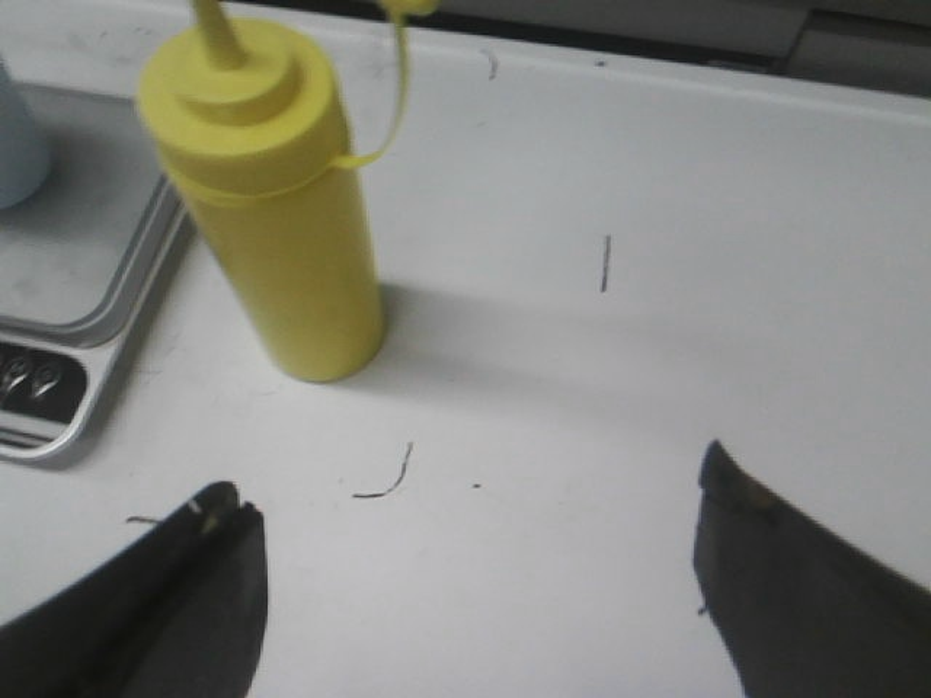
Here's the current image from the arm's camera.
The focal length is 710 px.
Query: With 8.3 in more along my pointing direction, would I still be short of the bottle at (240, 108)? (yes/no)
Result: No.
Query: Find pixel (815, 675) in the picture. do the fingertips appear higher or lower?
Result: In the picture, the fingertips appear higher than pixel (815, 675).
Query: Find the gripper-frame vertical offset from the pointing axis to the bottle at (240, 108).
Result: Move 2.3 in up.
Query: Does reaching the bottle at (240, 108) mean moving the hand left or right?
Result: Going by the photo, left.
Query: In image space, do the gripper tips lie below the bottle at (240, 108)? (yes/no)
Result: Yes.
